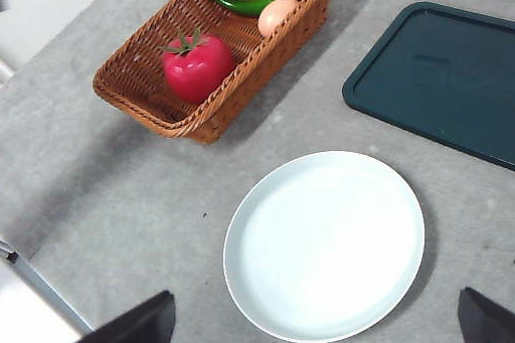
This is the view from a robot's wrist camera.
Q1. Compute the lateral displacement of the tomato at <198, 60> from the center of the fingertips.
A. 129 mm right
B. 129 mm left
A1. B

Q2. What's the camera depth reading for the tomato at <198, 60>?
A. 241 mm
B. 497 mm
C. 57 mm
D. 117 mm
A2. B

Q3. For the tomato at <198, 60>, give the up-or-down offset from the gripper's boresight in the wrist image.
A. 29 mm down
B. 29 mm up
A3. B

